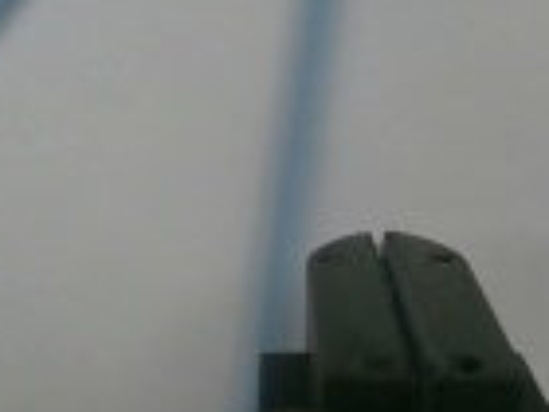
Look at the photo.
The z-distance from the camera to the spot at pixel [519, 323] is 0.122 m.
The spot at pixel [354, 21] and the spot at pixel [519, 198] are 0.041 m apart.
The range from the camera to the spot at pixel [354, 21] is 0.145 m.
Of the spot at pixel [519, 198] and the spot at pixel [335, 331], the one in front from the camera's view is the spot at pixel [335, 331].
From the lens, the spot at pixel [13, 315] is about 0.137 m away.
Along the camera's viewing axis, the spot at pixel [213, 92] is 0.145 m out.
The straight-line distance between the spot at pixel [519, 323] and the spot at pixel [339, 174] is 0.036 m.
